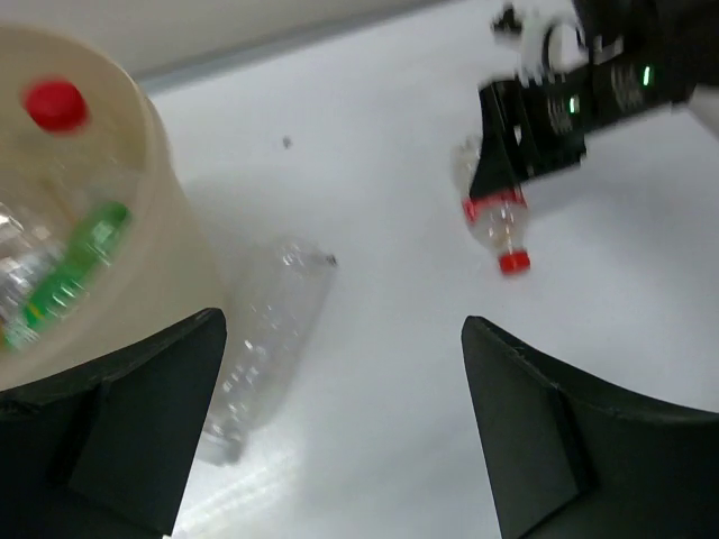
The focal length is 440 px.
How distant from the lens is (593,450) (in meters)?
0.07

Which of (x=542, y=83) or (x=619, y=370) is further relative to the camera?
(x=619, y=370)

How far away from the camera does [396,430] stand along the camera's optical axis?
1.346 feet

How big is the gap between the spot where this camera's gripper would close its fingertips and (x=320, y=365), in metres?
0.29

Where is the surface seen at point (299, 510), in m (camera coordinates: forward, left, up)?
(0.378, 0.052, -0.205)

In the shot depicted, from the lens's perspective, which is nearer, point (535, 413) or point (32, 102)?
point (535, 413)

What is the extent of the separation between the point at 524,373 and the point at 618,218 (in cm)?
52.0

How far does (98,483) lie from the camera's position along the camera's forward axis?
0.08 m

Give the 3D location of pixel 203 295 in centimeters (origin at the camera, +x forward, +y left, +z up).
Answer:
(34.6, 12.2, -1.7)

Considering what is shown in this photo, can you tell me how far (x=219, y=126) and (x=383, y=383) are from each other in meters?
0.37

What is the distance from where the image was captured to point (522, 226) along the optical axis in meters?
0.51

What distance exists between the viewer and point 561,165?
0.41 meters

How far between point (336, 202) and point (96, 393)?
17.47 inches

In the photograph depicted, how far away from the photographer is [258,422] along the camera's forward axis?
0.41 metres

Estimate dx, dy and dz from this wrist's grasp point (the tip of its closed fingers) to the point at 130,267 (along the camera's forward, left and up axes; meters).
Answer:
(0.068, 0.107, 0.020)

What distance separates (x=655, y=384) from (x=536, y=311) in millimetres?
136

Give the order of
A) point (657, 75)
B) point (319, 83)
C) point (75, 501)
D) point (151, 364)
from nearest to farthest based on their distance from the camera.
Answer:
point (75, 501) < point (151, 364) < point (657, 75) < point (319, 83)

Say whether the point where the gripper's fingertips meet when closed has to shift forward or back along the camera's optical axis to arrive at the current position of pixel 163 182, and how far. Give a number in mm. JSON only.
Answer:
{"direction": "forward", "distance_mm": 85}

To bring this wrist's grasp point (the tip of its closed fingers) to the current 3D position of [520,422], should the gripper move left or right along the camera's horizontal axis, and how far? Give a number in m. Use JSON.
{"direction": "right", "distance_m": 0.041}

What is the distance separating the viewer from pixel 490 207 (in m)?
0.46

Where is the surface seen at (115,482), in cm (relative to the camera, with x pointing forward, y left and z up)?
(8.6, 4.8, -4.1)

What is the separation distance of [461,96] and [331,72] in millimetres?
178

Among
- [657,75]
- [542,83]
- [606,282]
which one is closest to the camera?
[657,75]

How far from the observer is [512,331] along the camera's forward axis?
45.8cm

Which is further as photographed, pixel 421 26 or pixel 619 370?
pixel 421 26

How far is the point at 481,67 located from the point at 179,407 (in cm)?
63.9

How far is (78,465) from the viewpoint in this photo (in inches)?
2.93
